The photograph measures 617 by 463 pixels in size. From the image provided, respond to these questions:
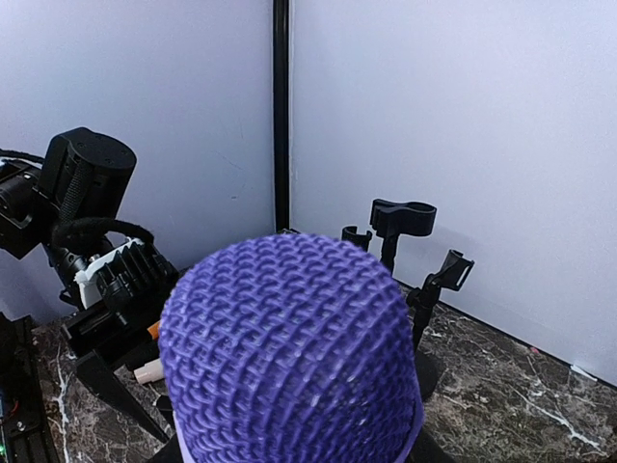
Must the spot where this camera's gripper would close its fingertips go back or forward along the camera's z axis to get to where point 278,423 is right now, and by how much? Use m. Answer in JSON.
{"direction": "back", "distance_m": 0.045}

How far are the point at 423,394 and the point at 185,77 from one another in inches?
29.53

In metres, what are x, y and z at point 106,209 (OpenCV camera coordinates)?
(-0.144, -0.017, 0.218)

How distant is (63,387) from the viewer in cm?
39.9

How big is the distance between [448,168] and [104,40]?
70.6cm

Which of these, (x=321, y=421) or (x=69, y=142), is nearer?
(x=321, y=421)

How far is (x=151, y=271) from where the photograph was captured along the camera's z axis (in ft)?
0.497

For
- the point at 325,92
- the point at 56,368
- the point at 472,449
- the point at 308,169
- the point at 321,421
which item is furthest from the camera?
the point at 308,169

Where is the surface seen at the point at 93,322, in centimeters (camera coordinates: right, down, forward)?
(-13.6, 5.9, 18.2)

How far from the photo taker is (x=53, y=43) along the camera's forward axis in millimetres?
421

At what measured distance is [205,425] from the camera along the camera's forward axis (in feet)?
0.165

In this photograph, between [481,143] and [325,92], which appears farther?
[325,92]

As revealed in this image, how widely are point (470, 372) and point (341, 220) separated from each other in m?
0.470

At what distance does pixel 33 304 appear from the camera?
543mm

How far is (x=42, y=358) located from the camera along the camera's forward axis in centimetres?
44.2

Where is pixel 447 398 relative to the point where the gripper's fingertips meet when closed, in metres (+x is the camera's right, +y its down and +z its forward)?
(0.222, 0.198, 0.325)

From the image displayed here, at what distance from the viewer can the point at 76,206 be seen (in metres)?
0.202

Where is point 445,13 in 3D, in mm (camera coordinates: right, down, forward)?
(260, -388, 460)

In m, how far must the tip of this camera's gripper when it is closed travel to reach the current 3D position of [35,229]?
0.258

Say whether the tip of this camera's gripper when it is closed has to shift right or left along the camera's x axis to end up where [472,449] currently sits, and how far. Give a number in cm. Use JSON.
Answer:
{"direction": "right", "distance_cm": 23.2}

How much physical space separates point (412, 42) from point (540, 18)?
0.814 ft

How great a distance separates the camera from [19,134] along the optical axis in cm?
44.0

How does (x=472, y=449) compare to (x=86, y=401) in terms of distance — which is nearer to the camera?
(x=472, y=449)

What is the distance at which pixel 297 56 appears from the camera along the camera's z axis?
0.750 metres

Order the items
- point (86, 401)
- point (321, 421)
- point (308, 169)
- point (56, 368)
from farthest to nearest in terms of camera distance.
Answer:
1. point (308, 169)
2. point (56, 368)
3. point (86, 401)
4. point (321, 421)

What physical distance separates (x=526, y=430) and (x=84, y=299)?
0.561m

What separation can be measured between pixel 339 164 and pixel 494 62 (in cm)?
41.8
